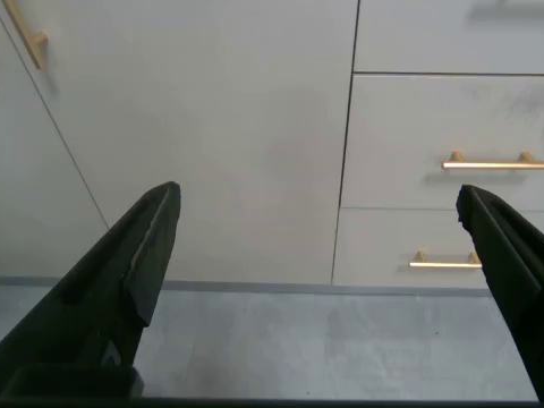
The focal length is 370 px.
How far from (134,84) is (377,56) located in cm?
30.9

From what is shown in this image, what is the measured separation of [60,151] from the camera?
0.571m

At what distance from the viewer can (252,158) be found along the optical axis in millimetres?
565

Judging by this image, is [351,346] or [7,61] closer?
[7,61]

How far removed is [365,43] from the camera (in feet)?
1.402

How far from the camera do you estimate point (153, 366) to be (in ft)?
2.336

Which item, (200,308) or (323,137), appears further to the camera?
(200,308)

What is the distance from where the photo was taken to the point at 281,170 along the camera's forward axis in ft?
1.904

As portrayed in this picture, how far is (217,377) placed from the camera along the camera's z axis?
0.687 m

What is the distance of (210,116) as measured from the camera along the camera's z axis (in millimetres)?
516

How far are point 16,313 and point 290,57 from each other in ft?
2.583

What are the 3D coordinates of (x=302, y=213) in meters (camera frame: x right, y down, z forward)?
(0.054, 0.017, 0.650)

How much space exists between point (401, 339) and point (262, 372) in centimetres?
27.6

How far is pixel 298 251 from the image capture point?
72.8 cm

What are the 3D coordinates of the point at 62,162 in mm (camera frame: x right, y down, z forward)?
(-321, -64, 587)

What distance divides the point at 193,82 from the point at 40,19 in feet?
0.581

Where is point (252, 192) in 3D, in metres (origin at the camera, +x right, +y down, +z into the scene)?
(-0.031, -0.020, 0.615)

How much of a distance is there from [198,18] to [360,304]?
0.598 metres

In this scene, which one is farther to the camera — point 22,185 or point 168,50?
point 22,185

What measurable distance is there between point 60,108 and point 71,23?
128 mm

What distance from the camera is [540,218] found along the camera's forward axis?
0.636 metres
